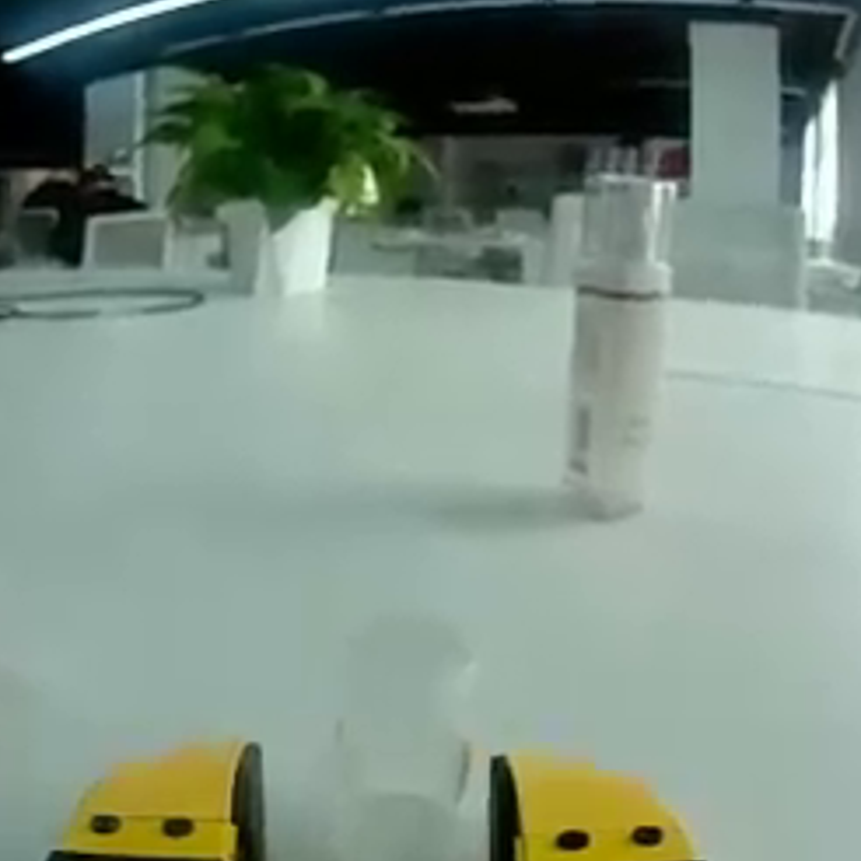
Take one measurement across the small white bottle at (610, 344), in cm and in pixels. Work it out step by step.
Real size ≈ 3.2 cm
Endpoints: (574, 341), (661, 350)
Size in the image = √((661 − 574)² + (350 − 341)²) = 87 px
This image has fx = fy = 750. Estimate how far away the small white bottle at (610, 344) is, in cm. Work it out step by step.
Distance = focal length × real size / size in the image = 750 × 3.2 / 87 = 27.6 cm
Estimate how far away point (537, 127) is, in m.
5.246
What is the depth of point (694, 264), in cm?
118.3
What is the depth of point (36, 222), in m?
3.444
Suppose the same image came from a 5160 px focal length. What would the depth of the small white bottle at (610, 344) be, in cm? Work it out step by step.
Distance = focal length × real size / size in the image = 5160 × 3.2 / 87 = 189.8 cm
